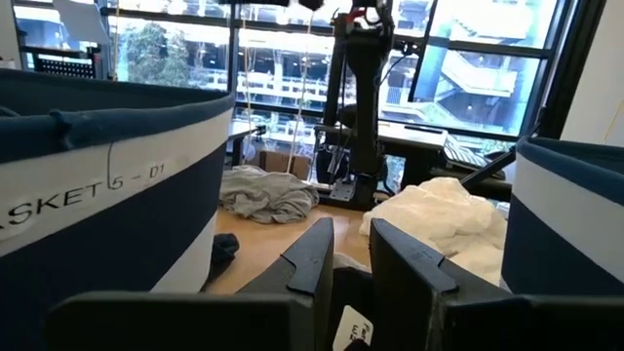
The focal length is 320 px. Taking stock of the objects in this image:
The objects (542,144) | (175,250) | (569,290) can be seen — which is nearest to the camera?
(569,290)

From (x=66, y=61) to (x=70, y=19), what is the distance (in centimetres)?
167.6

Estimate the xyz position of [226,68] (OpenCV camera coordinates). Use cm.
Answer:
(-96.1, -119.8, 343.0)

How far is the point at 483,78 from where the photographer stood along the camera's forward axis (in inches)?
130.09

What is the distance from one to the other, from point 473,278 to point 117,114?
111 millimetres

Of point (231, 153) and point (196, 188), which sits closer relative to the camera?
point (196, 188)

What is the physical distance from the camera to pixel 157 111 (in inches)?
4.96

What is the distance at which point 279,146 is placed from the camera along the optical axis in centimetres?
357.0

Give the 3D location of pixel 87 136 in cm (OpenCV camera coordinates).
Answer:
(-6.5, -1.2, 9.0)

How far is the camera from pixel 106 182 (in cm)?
10.6

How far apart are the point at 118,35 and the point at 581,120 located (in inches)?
160.55

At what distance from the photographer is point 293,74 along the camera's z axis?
11.232 ft

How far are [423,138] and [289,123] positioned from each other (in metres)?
2.494

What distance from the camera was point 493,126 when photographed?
11.143 ft

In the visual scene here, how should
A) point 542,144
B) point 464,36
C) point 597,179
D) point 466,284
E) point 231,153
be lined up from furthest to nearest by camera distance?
point 464,36 → point 231,153 → point 542,144 → point 597,179 → point 466,284

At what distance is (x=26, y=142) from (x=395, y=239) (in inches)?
3.70

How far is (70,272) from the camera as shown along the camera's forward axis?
0.101m

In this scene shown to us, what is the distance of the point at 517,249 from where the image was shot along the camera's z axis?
0.218 meters

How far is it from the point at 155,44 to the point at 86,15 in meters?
0.662

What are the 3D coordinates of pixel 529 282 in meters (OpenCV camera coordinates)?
(0.137, 0.066, 0.198)

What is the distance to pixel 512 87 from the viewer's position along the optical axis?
3.300 metres

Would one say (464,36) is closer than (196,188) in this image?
No

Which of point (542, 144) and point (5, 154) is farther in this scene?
point (542, 144)
